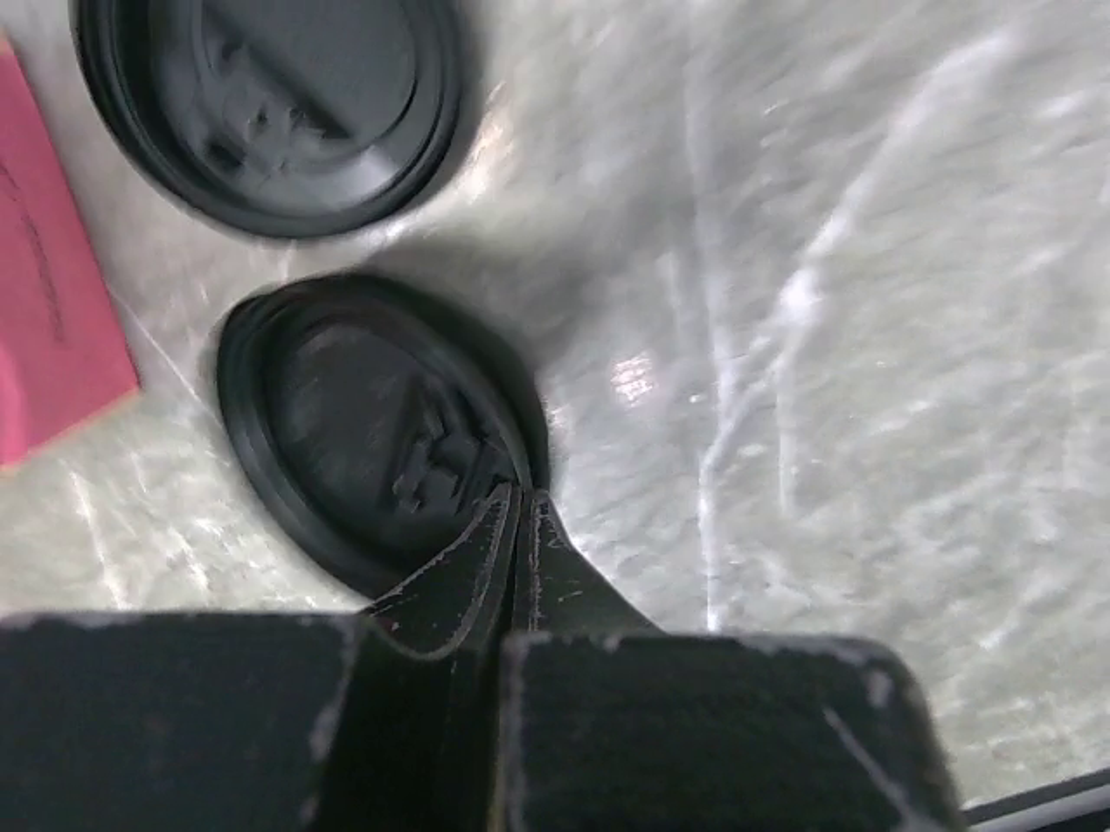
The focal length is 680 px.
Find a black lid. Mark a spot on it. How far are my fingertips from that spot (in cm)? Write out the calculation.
Where the fingertips would meet: at (525, 501), depth ≈ 14.9 cm
Black lid: at (290, 117), depth ≈ 18.1 cm
Forward = object depth - fingertip depth = 18.1 - 14.9 = 3.2 cm
Right of the fingertips ≈ -6.4 cm
Down from the fingertips ≈ -9.9 cm
Distance = √(forward² + right² + down²) = √(3.2² + (-6.4)² + (-9.9)²) = 12.2 cm
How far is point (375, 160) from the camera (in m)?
0.18
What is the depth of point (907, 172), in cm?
20.7
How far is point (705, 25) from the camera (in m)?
0.19
